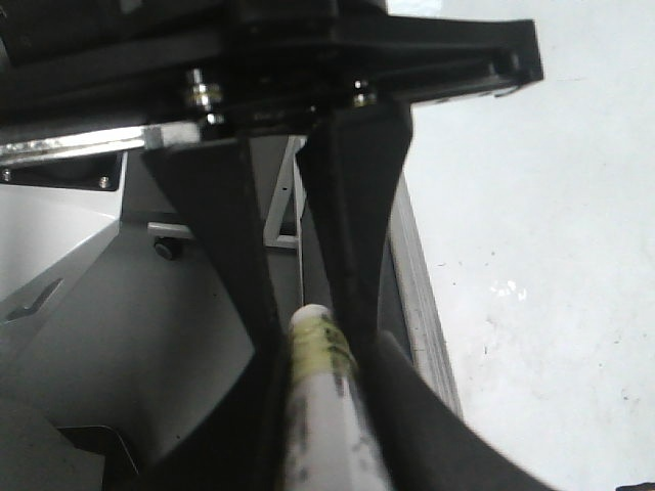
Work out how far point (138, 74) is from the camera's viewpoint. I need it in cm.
10.7 cm
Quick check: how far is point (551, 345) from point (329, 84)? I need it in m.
0.205 m
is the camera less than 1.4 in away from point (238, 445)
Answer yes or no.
No
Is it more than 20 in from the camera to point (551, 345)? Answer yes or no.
No
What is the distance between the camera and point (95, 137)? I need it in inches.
5.0 in
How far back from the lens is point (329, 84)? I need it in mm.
123 mm
